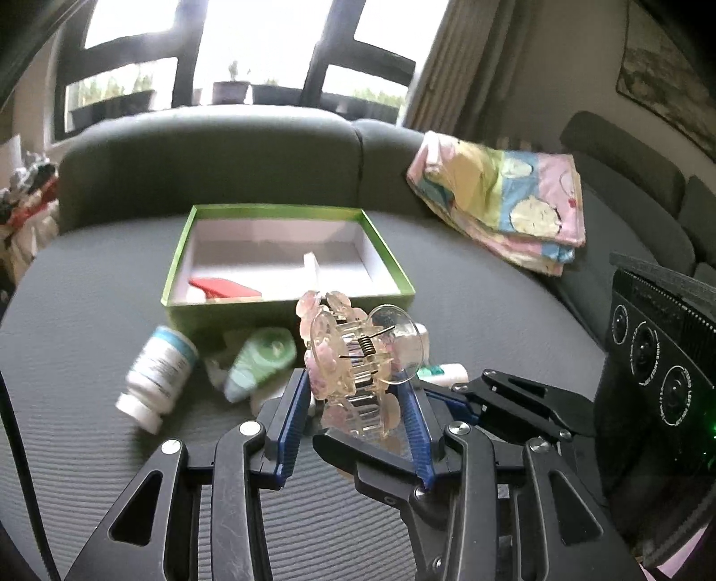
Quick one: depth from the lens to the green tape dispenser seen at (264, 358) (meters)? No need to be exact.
0.24 meters
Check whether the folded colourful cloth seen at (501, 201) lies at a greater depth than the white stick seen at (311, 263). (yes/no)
yes
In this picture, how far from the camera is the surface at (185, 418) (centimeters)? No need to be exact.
21 centimeters
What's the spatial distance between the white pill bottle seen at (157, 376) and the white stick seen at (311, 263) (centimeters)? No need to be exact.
21 centimeters
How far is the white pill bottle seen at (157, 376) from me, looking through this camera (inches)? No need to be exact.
7 inches
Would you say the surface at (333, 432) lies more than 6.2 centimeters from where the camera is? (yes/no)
yes
